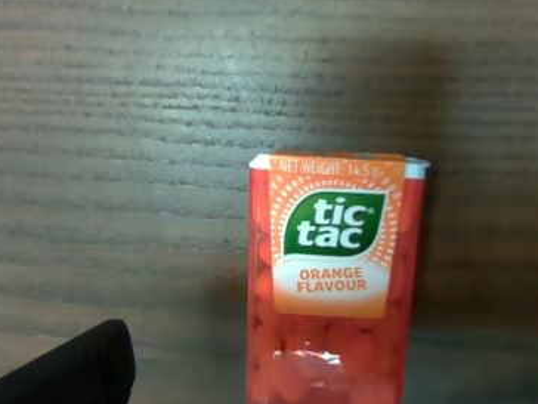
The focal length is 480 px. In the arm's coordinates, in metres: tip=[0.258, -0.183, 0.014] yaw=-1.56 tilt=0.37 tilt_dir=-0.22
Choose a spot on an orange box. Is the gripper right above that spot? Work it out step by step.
Orange box: at (337, 200)
Spot straight below the gripper: (335, 342)
Gap right in the image ≈ 0.000 m
Gap up in the image ≈ 0.031 m
Image right, in the arm's axes = (cos(yaw), sin(yaw)) = (cos(-1.56), sin(-1.56)) = (0.011, -1.000)
Image up, in the arm's axes = (-sin(yaw), cos(yaw)) = (1.000, 0.011)
Move = gap right · image right + gap up · image up = 0.000 · (0.011, -1.000) + 0.031 · (1.000, 0.011) = (0.031, 0.000) m
New position = tip + move = (0.258, -0.183) + (0.031, 0.000) = (0.289, -0.183) m
Distance to move = √(0.031² + 0.000²) = 0.031 m
Lined up (within 0.02 m)? 0.031 ≥ 0.02, so no
